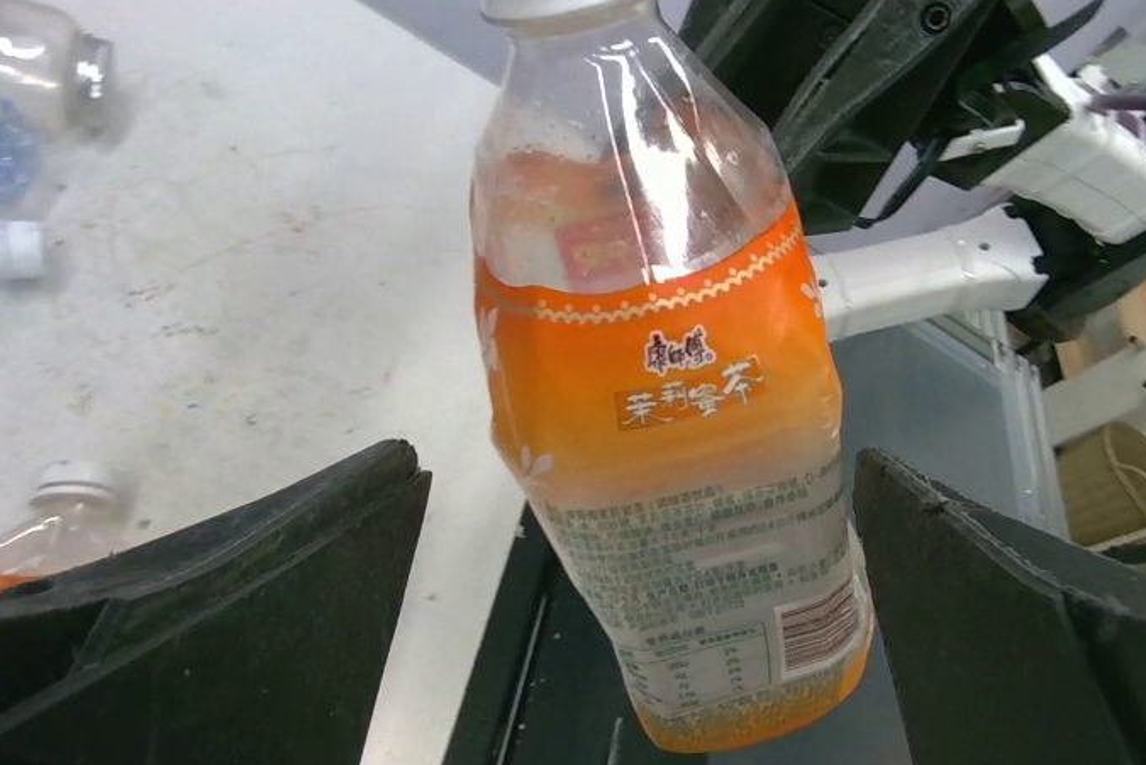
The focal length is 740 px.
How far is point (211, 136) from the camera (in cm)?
50.7
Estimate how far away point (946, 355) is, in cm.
89.4
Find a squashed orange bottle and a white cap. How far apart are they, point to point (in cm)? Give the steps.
Squashed orange bottle: pixel (665, 390), depth ≈ 11.1 cm
White cap: pixel (16, 236), depth ≈ 37.4 cm
Difference in the image plane ≈ 34.0 cm
Depth difference = 37.4 − 11.1 = 26.3 cm
Straight-line distance = √(difference in the image plane² + depth difference²) = √(34.0² + 26.3²) = 43.0 cm
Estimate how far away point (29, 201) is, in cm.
42.6
